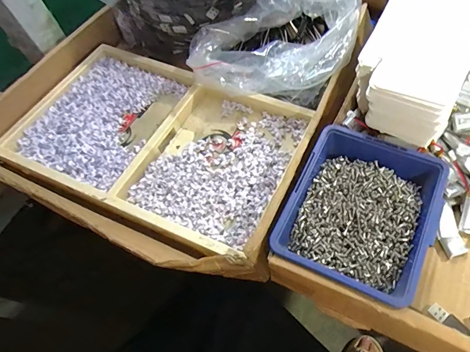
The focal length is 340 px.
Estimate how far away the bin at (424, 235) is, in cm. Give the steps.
Opposite edges: (296, 181), (434, 241)
True span ≈ 13.9 cm
Span in pixels = √((434 − 296)² + (241 − 181)²) = 150 px
Distance from the camera = focal length × true span / span in pixels = 340 × 13.9 / 150 = 31.5 cm
